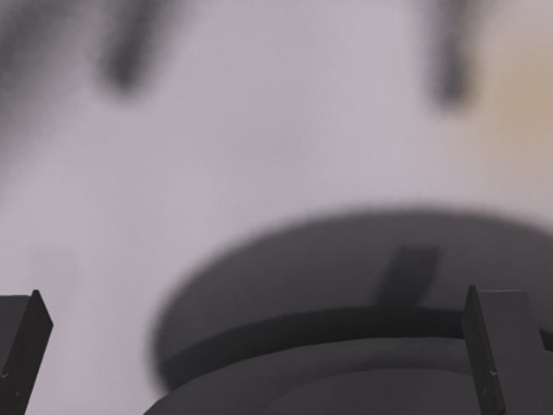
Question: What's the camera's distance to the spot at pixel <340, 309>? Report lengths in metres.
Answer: 0.176 metres

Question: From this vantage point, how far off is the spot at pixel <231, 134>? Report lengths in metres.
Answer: 0.139 metres

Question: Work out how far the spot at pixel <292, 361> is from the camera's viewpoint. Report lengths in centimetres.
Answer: 16.2 centimetres

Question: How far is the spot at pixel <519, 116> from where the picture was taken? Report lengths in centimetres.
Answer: 13.0 centimetres

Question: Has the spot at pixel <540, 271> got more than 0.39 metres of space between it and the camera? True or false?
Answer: False

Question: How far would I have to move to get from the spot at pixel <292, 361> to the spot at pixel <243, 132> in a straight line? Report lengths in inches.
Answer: 2.3 inches

